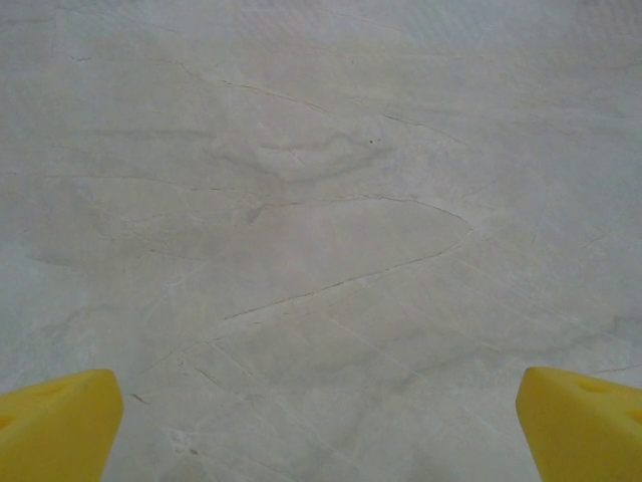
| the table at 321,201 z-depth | 19.1 centimetres |
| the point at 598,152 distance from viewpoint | 21.7 centimetres |
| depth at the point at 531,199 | 19.5 centimetres |
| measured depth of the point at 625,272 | 17.2 centimetres |
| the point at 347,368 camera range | 14.5 centimetres |
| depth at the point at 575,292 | 16.5 centimetres |
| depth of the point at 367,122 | 22.7 centimetres |
